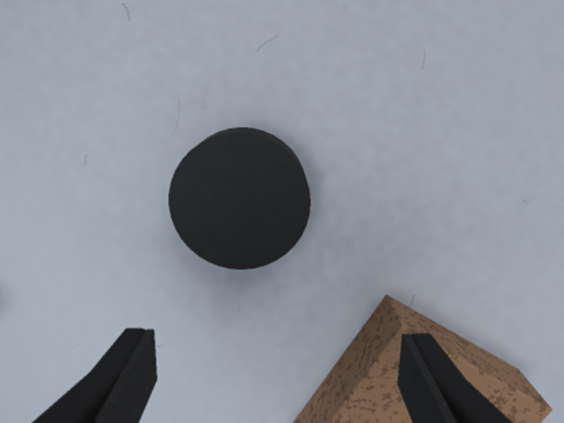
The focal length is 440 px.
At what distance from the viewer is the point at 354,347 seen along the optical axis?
0.194m

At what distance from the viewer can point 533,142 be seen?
0.175 meters

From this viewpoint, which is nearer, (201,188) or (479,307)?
(201,188)

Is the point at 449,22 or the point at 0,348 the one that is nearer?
the point at 449,22

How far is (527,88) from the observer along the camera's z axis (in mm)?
169

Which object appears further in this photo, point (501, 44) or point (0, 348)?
point (0, 348)

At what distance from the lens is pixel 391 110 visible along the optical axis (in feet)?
0.561

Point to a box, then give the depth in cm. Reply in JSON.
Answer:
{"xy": [374, 405], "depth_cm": 17.7}

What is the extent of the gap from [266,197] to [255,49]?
2.23 inches

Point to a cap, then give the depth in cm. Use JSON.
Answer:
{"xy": [240, 199], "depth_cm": 16.1}

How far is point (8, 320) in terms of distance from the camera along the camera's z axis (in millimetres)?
196

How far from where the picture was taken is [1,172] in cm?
17.7

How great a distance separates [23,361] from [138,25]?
6.29 inches

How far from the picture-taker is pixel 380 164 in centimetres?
17.7

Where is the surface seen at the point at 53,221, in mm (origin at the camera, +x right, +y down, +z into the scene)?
(-97, 4, 183)

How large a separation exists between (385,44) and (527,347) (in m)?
0.150

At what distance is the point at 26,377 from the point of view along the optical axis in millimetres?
204

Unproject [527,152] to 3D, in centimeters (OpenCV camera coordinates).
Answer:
(9.9, -2.4, 17.6)

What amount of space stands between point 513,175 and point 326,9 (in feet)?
0.329
